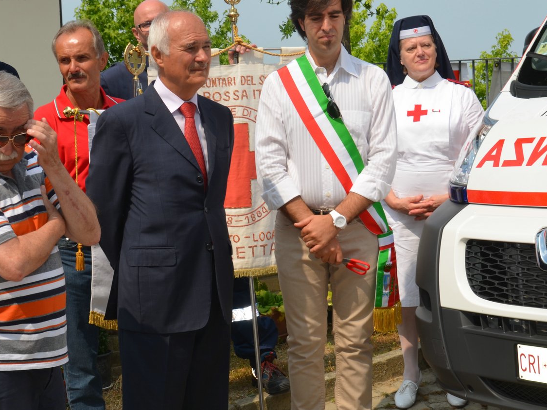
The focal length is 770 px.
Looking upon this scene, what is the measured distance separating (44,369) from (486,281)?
2007 mm

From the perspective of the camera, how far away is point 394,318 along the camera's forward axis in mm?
4691

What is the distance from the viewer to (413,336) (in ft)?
16.9

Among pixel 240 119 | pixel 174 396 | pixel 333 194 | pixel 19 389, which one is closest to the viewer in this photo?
pixel 19 389

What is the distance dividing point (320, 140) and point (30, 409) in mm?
2043

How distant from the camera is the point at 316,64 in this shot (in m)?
4.22

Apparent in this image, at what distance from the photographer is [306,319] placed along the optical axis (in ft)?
13.7

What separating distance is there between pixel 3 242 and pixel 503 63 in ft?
30.8

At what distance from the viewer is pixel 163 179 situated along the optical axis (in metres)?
3.36

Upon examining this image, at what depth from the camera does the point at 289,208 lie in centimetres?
406

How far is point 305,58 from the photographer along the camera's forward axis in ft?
14.0

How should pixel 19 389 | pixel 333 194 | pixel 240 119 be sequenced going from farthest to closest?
pixel 240 119 > pixel 333 194 > pixel 19 389

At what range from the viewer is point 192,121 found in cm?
351

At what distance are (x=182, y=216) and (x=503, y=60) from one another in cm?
799

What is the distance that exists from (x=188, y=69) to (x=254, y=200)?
163cm

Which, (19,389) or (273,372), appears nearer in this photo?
(19,389)

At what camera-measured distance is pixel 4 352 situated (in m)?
2.70

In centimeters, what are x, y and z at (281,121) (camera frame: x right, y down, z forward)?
(4, -45, 417)

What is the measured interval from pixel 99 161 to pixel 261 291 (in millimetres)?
3149

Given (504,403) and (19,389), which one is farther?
(504,403)

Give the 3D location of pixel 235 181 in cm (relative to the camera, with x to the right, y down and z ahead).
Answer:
(-25, -15, 491)

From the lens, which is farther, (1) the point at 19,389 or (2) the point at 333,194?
(2) the point at 333,194

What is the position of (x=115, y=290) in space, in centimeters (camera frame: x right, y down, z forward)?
(-74, 40, 358)
